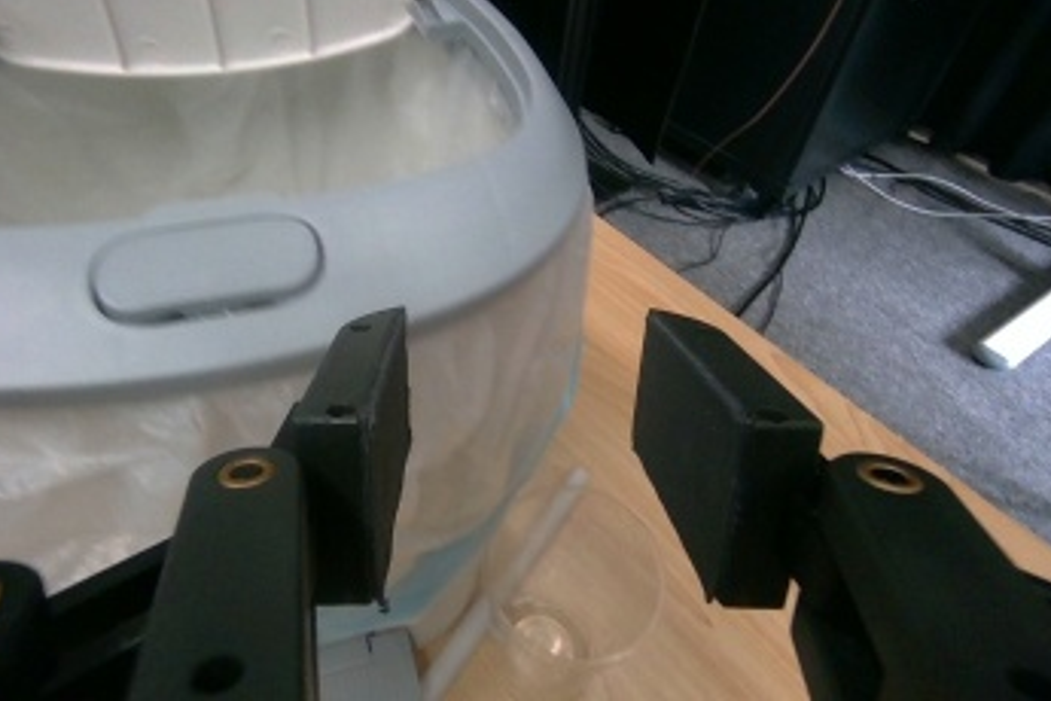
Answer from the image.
Between the plastic liner seen at [196, 443] and the push button seen at [208, 263], the distance is 0.034 m.
In the real world, the longest dimension of the push button seen at [208, 263] is about 0.042 m.
The plastic liner seen at [196, 443] sits 0.125 m from the camera.
